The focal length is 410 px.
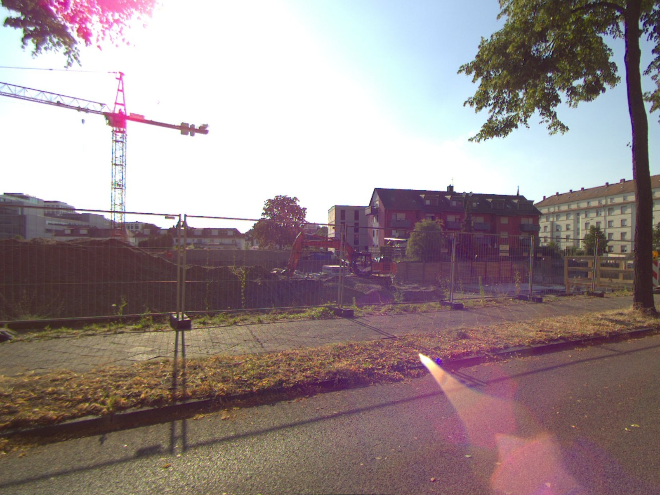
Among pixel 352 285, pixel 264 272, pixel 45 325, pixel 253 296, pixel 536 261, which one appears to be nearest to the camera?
pixel 45 325

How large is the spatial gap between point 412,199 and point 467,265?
865 inches

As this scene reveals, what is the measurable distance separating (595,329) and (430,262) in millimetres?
48742

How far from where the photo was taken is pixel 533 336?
6.82 metres

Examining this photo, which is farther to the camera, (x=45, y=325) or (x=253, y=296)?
(x=253, y=296)

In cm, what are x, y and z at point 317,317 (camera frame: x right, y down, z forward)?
(-25, 139, 836)

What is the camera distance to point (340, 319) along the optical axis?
8.16 metres

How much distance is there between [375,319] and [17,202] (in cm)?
638

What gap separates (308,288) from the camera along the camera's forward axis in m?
23.5

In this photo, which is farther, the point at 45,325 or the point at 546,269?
the point at 546,269

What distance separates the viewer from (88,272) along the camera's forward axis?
1461 centimetres

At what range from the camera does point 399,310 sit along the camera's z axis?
31.0 ft

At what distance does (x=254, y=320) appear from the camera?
316 inches

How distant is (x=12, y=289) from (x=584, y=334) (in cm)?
1560

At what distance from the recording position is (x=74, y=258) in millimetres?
14875

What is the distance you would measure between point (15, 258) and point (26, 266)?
0.71 m

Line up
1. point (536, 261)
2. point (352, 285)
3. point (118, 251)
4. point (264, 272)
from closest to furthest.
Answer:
point (118, 251) → point (264, 272) → point (352, 285) → point (536, 261)

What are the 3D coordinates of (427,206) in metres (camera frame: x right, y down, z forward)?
(18.24, -7.23, 74.70)

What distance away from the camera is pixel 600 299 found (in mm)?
11897

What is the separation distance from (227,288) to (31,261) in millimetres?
6693

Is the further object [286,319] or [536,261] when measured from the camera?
[536,261]

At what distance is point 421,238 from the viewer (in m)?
57.7

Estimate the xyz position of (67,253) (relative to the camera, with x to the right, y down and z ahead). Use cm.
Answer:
(-929, 22, 1490)
